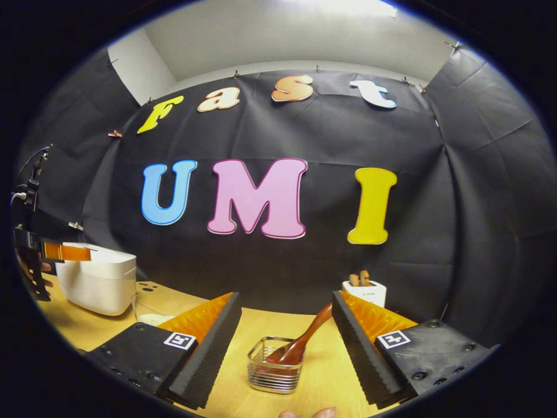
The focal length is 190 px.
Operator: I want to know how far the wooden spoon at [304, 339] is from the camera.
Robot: about 20.0 cm
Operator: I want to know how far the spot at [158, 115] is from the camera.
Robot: about 80.9 cm
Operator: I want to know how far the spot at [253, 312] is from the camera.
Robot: about 60.5 cm
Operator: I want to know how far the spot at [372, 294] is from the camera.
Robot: about 41.8 cm
